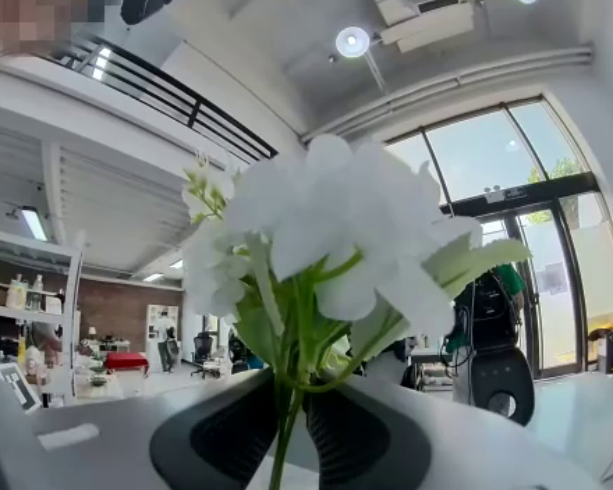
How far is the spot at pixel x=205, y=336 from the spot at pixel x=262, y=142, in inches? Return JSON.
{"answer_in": 184.8}
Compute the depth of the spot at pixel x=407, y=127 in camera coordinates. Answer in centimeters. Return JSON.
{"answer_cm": 359.6}
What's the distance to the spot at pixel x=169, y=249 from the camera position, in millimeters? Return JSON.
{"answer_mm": 3320}
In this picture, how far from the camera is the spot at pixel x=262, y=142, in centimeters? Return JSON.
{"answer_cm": 294.5}
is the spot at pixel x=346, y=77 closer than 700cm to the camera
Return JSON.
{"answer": true}
